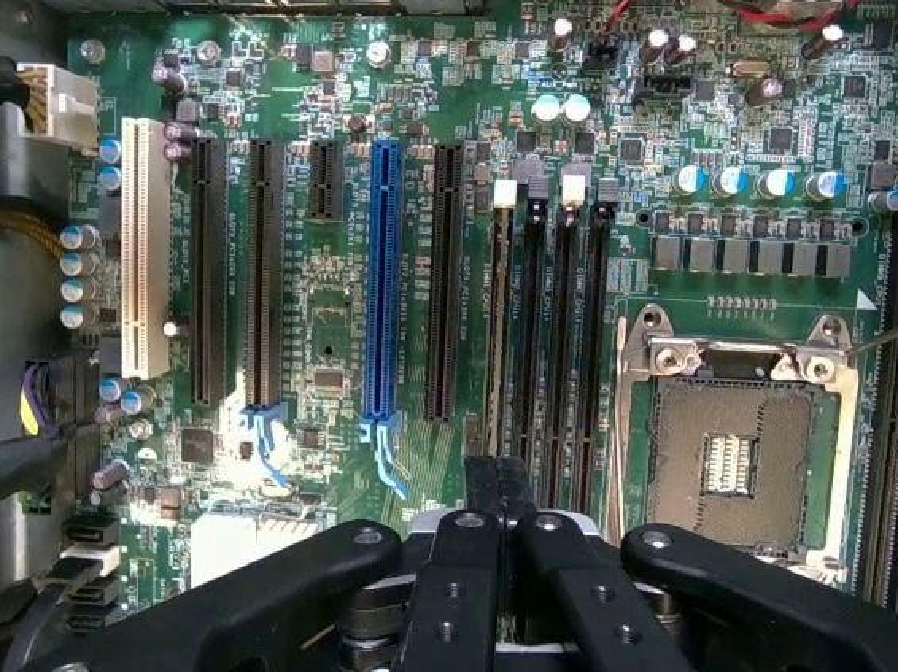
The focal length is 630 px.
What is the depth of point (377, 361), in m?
0.205
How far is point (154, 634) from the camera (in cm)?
7.6
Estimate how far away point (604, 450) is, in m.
0.207
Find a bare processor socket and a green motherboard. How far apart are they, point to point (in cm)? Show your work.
Bare processor socket: pixel (731, 458), depth ≈ 20.3 cm
Green motherboard: pixel (336, 308), depth ≈ 21.2 cm
Difference across the image ≈ 13.9 cm
Depth difference = 21.2 − 20.3 = 0.9 cm
Straight-line distance = √(difference across the image² + depth difference²) = √(13.9² + 0.9²) = 13.9 cm
